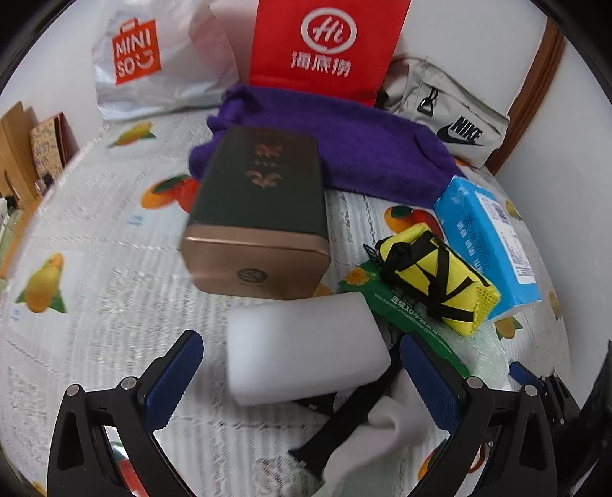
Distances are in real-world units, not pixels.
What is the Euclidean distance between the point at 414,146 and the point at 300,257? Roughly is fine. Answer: The straight-line distance between the point at 414,146 and the point at 300,257 is 0.36 m.
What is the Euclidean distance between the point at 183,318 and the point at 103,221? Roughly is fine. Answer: The straight-line distance between the point at 183,318 and the point at 103,221 is 0.13 m.
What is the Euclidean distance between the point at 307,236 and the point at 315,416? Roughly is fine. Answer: The straight-line distance between the point at 307,236 and the point at 315,416 is 0.11 m.
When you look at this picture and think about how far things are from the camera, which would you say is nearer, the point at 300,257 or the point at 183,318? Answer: Of the two, the point at 300,257 and the point at 183,318, the one nearest the camera is the point at 300,257.
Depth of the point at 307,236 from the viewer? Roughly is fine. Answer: The range from the camera to the point at 307,236 is 0.12 m.
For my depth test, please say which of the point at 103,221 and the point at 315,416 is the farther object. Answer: Comparing the point at 103,221 with the point at 315,416, the object at greater depth is the point at 103,221.
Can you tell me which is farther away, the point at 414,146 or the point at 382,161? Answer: When the point at 414,146 and the point at 382,161 are compared by camera distance, the farther is the point at 414,146.
